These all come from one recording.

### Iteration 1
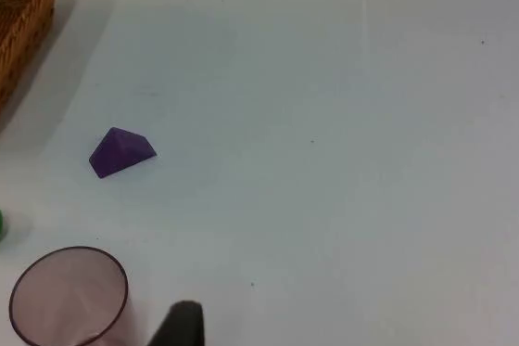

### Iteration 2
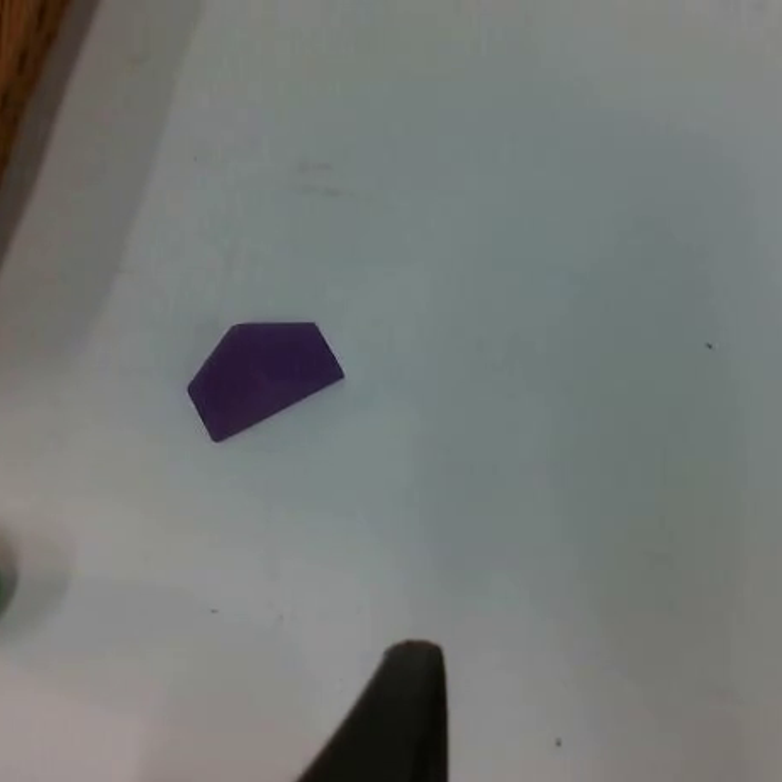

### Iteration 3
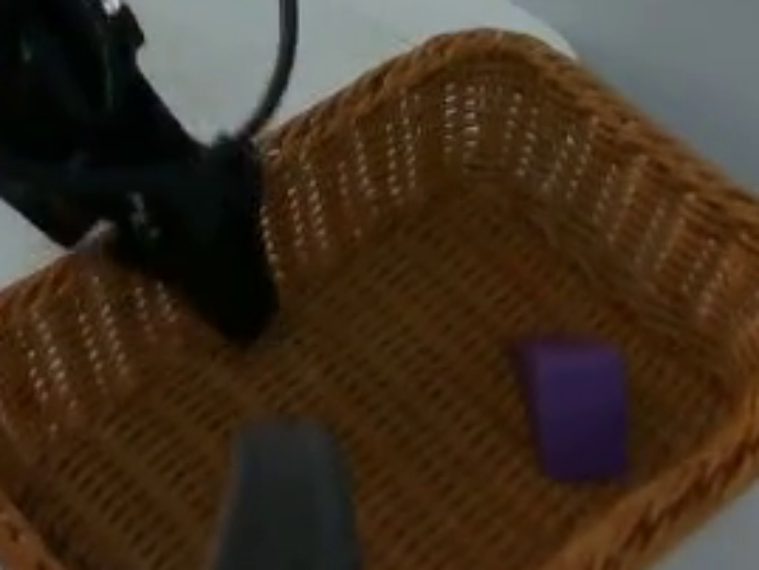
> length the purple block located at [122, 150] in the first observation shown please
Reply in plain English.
The true length of the purple block located at [122, 150] in the first observation shown, not its pixel size, is 5.7 cm.
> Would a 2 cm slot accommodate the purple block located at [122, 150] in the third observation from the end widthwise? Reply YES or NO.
NO
